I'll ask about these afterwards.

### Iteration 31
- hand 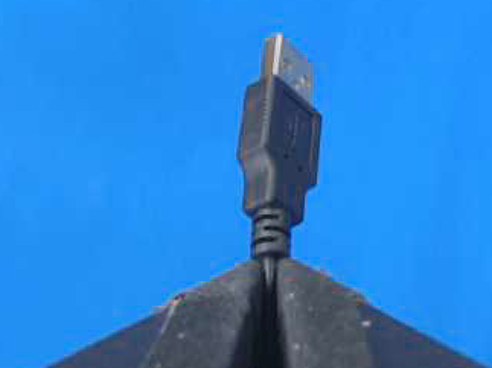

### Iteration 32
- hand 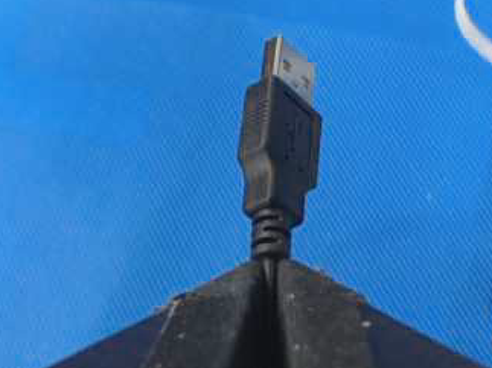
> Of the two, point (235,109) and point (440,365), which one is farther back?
Point (235,109).
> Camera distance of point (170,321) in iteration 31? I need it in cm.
11.5 cm.
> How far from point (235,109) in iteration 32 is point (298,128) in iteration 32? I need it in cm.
11.1 cm.
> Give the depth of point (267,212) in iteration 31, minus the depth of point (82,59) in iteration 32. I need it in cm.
-13.3 cm.
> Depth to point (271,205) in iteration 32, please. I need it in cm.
16.2 cm.
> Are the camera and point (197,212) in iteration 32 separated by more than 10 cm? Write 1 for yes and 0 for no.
1
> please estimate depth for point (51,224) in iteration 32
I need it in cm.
27.0 cm.
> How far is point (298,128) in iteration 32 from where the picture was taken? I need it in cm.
17.2 cm.
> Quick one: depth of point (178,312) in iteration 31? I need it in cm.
11.9 cm.
